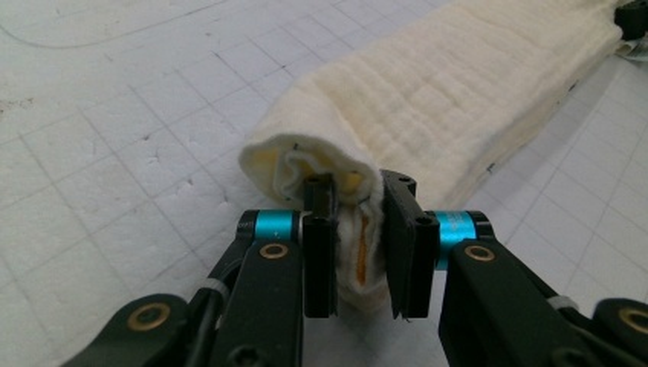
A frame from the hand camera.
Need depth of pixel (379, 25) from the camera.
187 millimeters

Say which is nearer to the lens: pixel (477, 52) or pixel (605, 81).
Pixel (477, 52)

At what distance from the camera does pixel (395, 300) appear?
81 millimeters

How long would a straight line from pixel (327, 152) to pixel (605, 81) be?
207 millimeters

